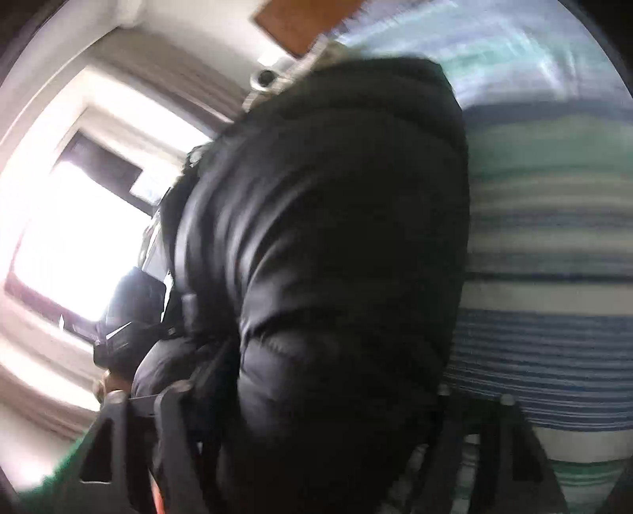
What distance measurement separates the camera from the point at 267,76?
143.7 cm

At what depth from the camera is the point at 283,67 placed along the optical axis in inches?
55.85

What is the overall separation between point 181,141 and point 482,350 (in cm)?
256.9

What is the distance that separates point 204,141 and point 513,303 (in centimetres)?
236.6

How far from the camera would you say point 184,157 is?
2.087 meters

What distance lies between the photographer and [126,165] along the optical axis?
6.247 ft

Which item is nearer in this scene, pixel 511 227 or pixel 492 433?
pixel 492 433

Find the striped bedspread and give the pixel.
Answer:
(554, 276)

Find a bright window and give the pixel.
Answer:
(79, 237)

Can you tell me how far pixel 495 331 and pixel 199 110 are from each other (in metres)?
2.308

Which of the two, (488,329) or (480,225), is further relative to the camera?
(480,225)

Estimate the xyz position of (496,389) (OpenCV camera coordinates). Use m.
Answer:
(0.078, 0.049, 0.072)

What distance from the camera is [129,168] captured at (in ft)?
6.377

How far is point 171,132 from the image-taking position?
5.716 feet

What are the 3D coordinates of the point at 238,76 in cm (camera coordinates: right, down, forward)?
(-66.4, -177.8, 158.9)

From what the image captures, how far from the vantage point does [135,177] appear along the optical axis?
2012 mm

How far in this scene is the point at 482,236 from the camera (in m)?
0.110

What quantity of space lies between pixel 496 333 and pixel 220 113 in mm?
2224
